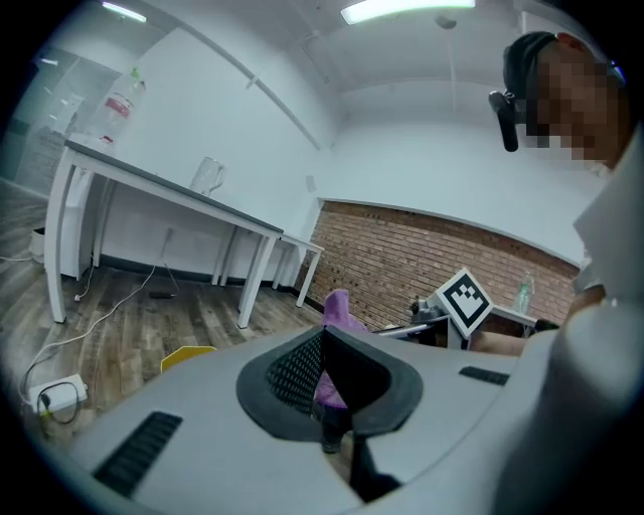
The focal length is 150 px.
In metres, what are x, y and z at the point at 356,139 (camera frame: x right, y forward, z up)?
(0.508, 1.930, 1.710)

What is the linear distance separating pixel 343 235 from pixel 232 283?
4.603 feet

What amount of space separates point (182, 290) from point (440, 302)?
1547 mm

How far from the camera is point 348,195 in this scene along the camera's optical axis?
5.917 feet

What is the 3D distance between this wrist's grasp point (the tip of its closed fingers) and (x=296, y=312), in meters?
1.585

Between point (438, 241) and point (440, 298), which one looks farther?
point (438, 241)

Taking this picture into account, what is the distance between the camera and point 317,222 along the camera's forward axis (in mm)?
2120

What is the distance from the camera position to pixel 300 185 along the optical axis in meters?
1.867

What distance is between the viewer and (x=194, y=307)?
2.862ft

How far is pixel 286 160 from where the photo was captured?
159.7cm

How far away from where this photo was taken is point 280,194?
168.4 cm

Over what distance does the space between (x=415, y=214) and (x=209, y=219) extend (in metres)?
2.035

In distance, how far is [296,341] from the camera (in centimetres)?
8.3

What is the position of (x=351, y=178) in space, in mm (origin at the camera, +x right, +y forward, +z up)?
(373, 1827, 969)

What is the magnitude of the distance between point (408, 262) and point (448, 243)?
0.445 metres

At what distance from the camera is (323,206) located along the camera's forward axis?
2120 mm

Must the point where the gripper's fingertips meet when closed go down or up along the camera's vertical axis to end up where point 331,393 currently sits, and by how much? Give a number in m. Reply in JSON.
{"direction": "down", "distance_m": 0.107}

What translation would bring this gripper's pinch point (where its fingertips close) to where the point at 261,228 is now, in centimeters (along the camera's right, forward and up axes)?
(-37.3, 74.8, 20.0)

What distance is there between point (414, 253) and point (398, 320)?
26.80 inches

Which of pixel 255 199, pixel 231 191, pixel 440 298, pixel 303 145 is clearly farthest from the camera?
pixel 303 145

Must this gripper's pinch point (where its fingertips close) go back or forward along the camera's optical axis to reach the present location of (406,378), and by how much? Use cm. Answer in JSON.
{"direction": "back", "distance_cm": 6.4}

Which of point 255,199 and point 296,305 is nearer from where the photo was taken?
point 255,199

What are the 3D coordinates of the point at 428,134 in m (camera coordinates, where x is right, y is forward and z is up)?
(1.323, 1.380, 1.501)

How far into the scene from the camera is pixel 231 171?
46.91 inches

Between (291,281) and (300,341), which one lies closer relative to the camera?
(300,341)

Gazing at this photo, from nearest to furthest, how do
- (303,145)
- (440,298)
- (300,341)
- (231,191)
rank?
1. (300,341)
2. (440,298)
3. (231,191)
4. (303,145)

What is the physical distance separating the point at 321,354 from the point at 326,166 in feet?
8.031
